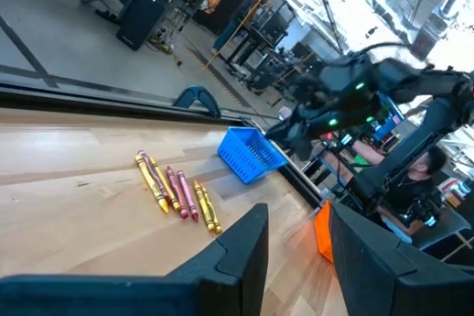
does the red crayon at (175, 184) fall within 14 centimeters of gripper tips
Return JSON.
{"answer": false}
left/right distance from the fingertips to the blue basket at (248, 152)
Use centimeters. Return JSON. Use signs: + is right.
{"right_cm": -6.2}
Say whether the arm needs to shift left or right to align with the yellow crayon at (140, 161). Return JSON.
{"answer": "left"}
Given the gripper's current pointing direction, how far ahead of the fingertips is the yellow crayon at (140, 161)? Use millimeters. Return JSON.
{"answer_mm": 260}
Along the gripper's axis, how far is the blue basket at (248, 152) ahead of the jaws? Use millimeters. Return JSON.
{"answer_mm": 427}
